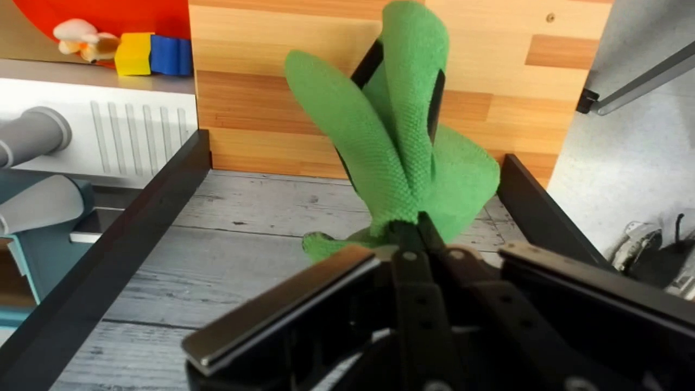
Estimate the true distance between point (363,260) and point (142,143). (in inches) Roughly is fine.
I get 16 in.
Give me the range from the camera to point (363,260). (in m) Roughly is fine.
It's roughly 0.12 m from the lens.
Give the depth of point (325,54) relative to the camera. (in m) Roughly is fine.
Somewhere near 0.39 m.
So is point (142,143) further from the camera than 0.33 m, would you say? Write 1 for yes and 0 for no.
1
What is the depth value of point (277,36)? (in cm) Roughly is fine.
Point (277,36) sits about 39 cm away.
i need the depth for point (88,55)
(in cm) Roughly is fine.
Somewhere near 45 cm.
